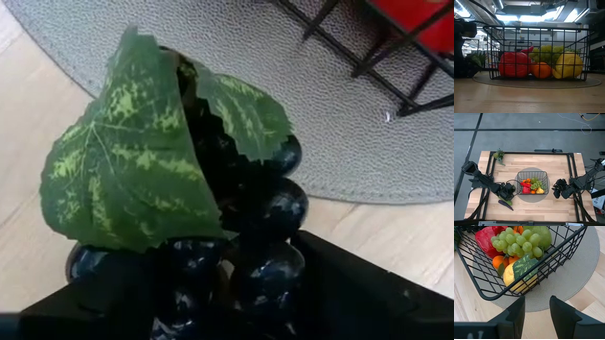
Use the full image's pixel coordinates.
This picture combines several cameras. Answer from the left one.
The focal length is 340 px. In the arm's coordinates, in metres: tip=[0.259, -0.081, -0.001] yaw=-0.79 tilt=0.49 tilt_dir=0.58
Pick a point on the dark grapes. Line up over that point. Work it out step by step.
Dark grapes: at (256, 208)
Spot straight below the gripper: (222, 249)
Gap right in the image: about 0.003 m
Gap up in the image: about 0.011 m
Image right, in the arm's axes = (cos(yaw), sin(yaw)) = (cos(-0.79), sin(-0.79)) = (0.704, -0.710)
Image up, in the arm's axes = (-sin(yaw), cos(yaw)) = (0.710, 0.704)
Move = gap right * image right + gap up * image up = 0.003 * (0.704, -0.710) + 0.011 * (0.710, 0.704) = (0.010, 0.006) m
Target = tip + move = (0.259, -0.081) + (0.010, 0.006) = (0.269, -0.075) m
Distance to move = sqrt(0.010^2 + 0.006^2) = 0.012 m
Lined up before moving (within 0.02 m)? 0.012 < 0.02, so yes
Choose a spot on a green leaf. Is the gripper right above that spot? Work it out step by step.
Green leaf: at (131, 157)
Spot straight below the gripper: (222, 249)
Gap right in the image: about -0.028 m
Gap up in the image: about 0.022 m
Image right, in the arm's axes = (cos(yaw), sin(yaw)) = (cos(-0.79), sin(-0.79)) = (0.704, -0.710)
Image up, in the arm's axes = (-sin(yaw), cos(yaw)) = (0.710, 0.704)
Move = gap right * image right + gap up * image up = -0.028 * (0.704, -0.710) + 0.022 * (0.710, 0.704) = (-0.004, 0.035) m
Target = tip + move = (0.259, -0.081) + (-0.004, 0.035) = (0.255, -0.046) m
Distance to move = sqrt((-0.004)^2 + 0.035^2) = 0.035 m
Lined up (within 0.02 m)? 0.035 >= 0.02, so no
